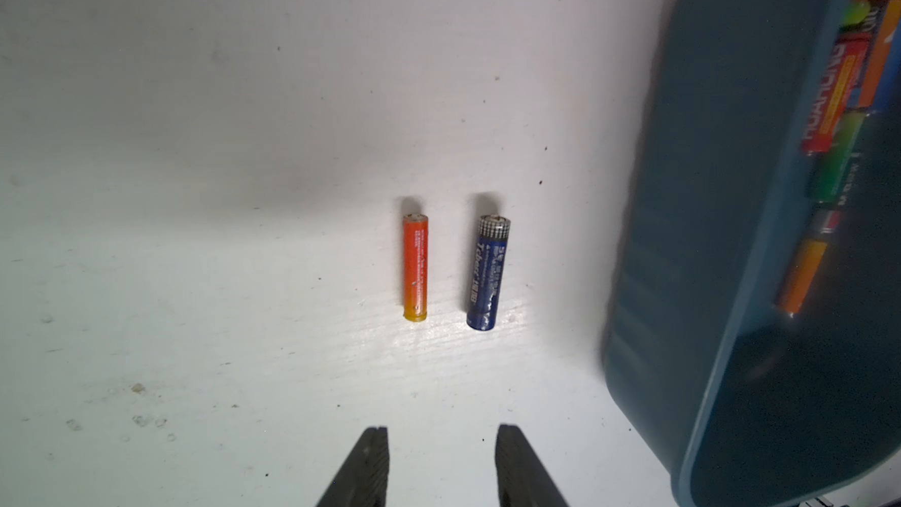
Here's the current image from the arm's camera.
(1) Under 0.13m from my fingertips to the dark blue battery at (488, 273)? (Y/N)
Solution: Y.
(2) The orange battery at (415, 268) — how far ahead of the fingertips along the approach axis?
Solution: 0.058m.
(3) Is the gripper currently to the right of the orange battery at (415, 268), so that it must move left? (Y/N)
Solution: Y.
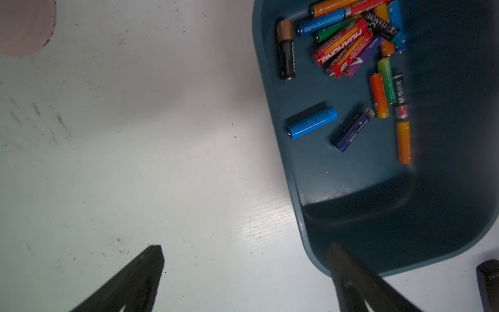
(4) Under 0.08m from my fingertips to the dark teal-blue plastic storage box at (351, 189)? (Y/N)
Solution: N.
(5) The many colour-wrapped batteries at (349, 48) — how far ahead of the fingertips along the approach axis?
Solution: 0.126m.
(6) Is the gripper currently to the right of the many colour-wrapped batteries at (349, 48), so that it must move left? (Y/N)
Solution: N.
